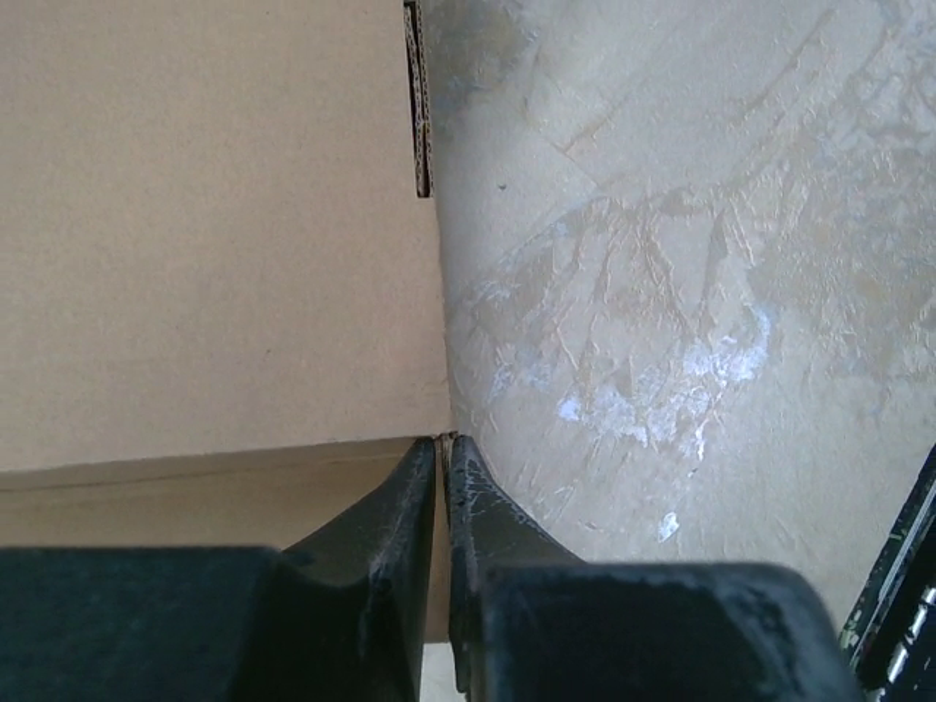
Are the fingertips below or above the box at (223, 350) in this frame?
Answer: below
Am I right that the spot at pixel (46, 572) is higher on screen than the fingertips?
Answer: no
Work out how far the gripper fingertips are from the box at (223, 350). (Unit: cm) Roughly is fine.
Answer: 6cm
